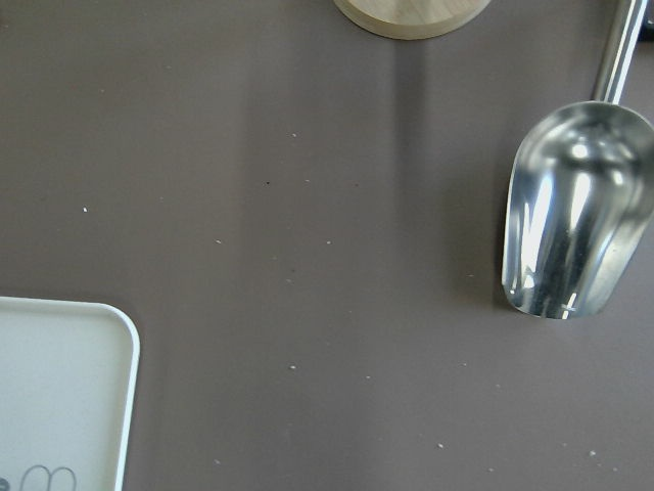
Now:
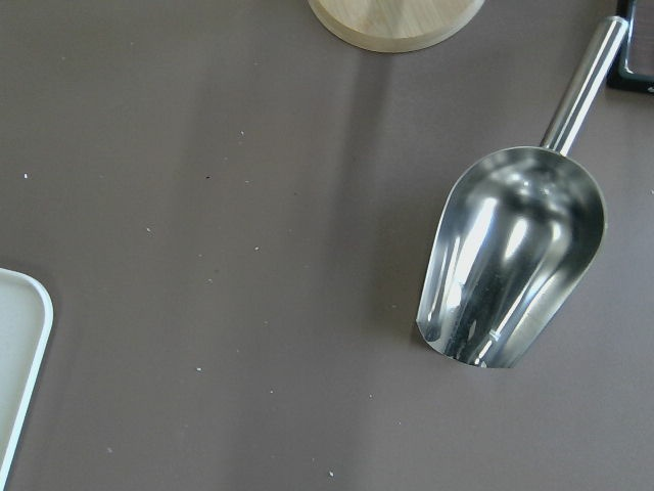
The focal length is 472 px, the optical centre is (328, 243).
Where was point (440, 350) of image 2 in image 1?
[525, 310]
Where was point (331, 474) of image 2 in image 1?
[440, 445]
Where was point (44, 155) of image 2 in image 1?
[100, 187]
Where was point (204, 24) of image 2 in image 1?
[237, 37]
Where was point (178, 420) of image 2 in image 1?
[281, 421]
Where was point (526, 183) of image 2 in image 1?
[582, 139]
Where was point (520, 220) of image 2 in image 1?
[582, 175]
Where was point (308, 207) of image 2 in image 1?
[370, 196]
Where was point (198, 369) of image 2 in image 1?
[292, 368]
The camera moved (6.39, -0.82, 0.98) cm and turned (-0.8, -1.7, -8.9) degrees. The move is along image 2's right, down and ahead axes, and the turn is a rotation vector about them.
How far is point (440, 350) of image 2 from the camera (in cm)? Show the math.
Same point in image 1: (525, 310)
Lens distortion: small
With the camera's turn undone = (525, 310) rotated by (0.8, 1.7, 8.9) degrees = (529, 335)
Disparity in x = 529 − 440 = 89 px
Pixels from centre = 529 − 328 = 201 px
Depth = (focal length × move right − pixels from centre × move ahead) / disparity = (472 × 6.39 − 201 × 0.98) / 89 = (3016.08 − 196.98) / 89 = 2819.1 / 89 = 31.7 cm
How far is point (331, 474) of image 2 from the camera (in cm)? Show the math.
Same point in image 1: (440, 445)
Lens distortion: small
With the camera's turn undone = (440, 445) rotated by (0.8, 1.7, 8.9) degrees = (422, 454)
Disparity in x = 422 − 331 = 91 px
Pixels from centre = 422 − 328 = 94 px
Depth = (focal length × move right − pixels from centre × move ahead) / disparity = (472 × 6.39 − 94 × 0.98) / 91 = (3016.08 − 92.12) / 91 = 2923.96 / 91 = 32.1 cm
